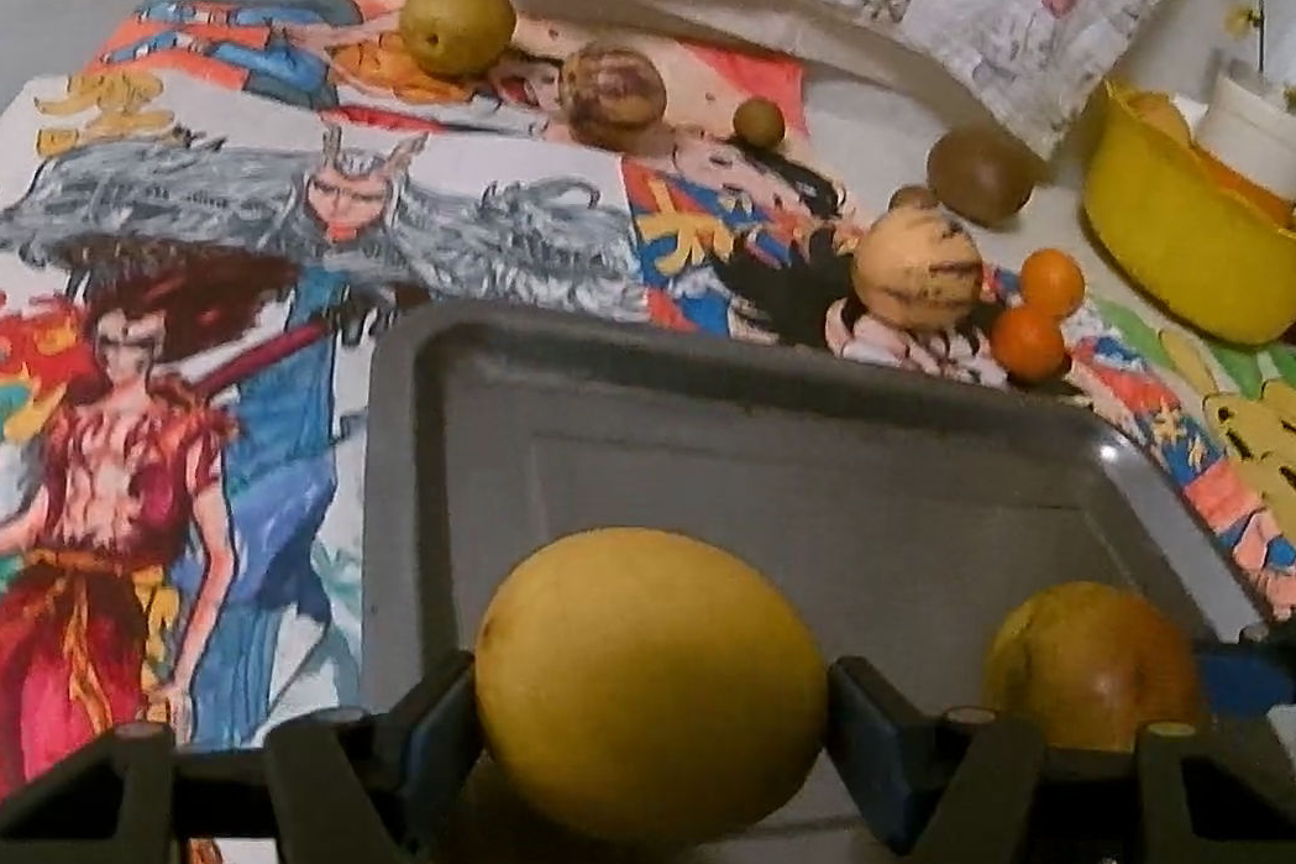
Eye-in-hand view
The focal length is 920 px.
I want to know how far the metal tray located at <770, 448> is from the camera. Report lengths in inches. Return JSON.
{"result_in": 11.1}
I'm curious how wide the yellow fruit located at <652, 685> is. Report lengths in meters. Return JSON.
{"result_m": 0.055}
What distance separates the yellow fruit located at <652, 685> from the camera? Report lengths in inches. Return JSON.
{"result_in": 5.1}
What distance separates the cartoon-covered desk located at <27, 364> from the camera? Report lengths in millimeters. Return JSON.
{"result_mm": 198}
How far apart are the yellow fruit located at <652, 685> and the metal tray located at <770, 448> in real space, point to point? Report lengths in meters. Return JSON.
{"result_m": 0.162}
